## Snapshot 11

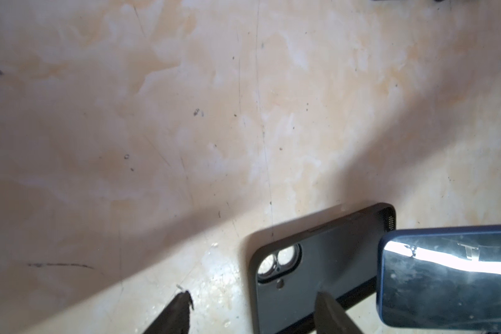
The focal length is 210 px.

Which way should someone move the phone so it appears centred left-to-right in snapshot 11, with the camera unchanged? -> left
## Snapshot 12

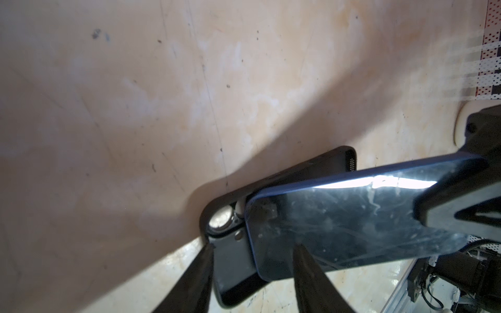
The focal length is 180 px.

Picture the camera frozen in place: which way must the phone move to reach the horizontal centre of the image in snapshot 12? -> left
